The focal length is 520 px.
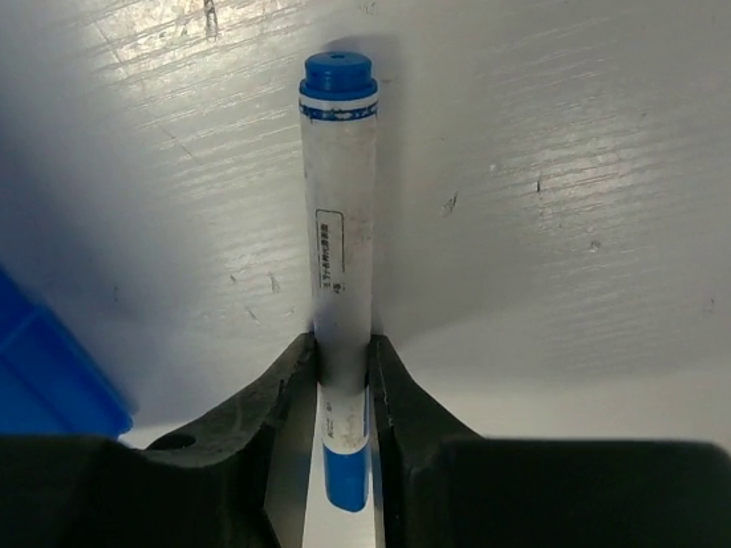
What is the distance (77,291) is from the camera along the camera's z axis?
0.470 ft

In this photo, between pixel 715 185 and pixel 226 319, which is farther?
pixel 226 319

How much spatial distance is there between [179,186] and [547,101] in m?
0.08

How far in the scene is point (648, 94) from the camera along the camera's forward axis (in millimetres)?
103

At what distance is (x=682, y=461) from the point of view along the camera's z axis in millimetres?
33

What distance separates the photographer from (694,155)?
11.0 centimetres

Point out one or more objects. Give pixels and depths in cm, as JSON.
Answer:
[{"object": "pen", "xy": [341, 284], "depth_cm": 12.0}]

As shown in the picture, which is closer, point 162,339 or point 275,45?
point 275,45

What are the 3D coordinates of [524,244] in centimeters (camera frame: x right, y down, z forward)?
(3.8, -0.7, 12.5)

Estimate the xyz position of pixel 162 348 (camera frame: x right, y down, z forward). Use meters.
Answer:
(-0.060, 0.022, 0.154)

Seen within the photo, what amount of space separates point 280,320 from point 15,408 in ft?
0.24

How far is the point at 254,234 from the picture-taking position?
0.13 metres

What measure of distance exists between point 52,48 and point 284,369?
0.08m

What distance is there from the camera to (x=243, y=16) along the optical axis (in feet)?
0.33

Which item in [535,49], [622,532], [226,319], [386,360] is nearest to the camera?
[622,532]

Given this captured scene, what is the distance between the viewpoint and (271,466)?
76 mm

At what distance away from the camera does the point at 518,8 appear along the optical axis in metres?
0.10
